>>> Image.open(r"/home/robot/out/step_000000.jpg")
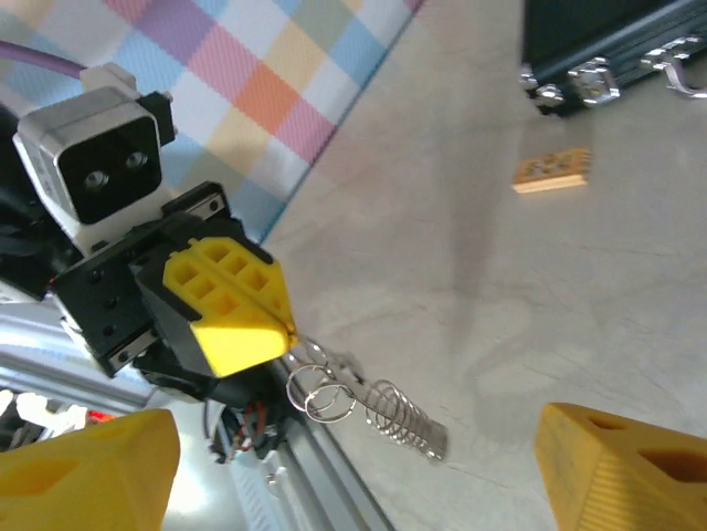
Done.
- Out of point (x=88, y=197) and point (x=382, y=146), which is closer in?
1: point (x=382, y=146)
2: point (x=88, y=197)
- 2
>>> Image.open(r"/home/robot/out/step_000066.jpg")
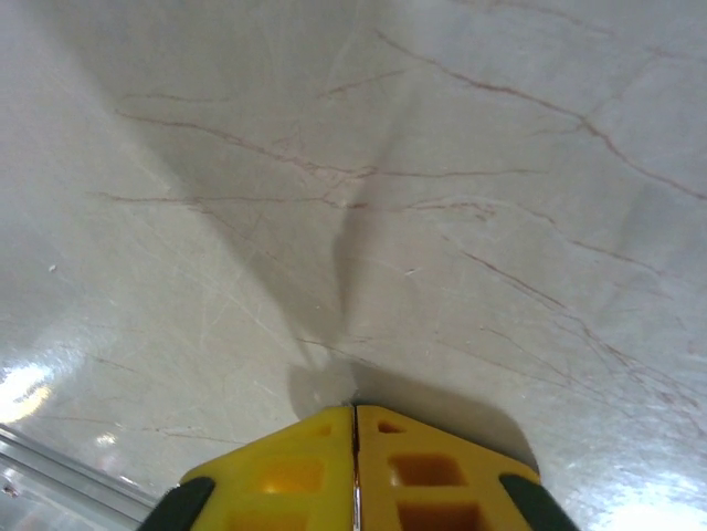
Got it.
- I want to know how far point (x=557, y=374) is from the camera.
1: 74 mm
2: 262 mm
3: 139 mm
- 1
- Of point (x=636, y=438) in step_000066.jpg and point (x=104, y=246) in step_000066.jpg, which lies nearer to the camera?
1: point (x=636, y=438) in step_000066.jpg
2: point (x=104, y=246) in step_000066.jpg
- 1
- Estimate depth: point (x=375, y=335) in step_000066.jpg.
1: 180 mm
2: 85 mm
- 2
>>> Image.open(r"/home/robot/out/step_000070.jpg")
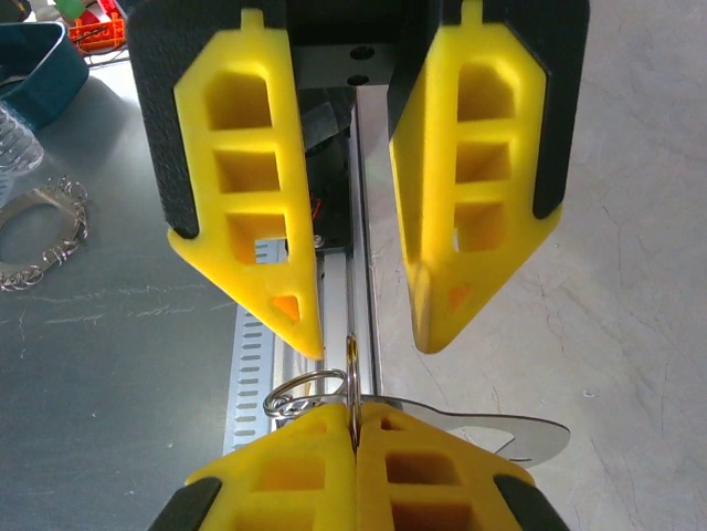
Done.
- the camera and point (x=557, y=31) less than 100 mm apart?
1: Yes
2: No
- 1
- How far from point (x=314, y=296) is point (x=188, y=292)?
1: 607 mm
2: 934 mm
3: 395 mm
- 3
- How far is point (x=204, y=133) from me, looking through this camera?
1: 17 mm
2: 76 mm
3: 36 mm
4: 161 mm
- 2
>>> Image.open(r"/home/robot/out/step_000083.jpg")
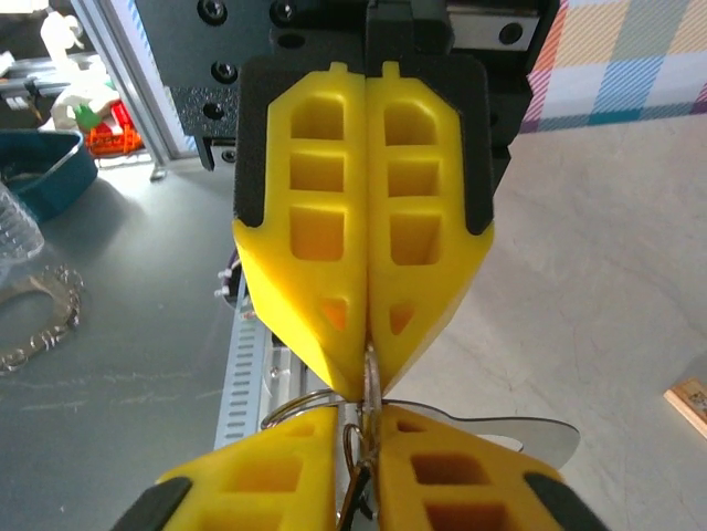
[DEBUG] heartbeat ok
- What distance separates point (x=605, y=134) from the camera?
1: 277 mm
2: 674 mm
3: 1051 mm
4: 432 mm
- 2
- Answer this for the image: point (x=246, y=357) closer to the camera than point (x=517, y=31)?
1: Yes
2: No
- 2
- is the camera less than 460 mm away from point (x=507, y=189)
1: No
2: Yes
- 1
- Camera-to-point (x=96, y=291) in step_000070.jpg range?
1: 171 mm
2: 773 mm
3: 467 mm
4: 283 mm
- 3
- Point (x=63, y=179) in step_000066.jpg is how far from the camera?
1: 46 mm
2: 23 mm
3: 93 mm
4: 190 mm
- 3
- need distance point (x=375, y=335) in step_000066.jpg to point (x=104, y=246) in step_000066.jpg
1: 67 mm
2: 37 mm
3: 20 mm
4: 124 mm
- 1
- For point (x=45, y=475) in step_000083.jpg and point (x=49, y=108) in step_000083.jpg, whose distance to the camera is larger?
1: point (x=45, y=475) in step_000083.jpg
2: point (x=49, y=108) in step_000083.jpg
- 2
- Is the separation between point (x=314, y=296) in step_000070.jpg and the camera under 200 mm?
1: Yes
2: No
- 1
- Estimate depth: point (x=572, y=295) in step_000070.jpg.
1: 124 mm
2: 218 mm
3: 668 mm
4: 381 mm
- 4
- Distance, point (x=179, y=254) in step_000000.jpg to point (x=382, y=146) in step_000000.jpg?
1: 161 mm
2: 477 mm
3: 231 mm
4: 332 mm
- 2
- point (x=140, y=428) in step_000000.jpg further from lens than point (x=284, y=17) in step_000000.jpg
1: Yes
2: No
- 2
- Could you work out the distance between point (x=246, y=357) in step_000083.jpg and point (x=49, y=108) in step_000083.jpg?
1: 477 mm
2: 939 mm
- 2
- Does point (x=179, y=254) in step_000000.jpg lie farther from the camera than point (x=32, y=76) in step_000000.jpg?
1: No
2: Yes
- 1
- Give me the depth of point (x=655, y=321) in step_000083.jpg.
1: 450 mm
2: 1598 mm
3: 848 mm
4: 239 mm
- 1
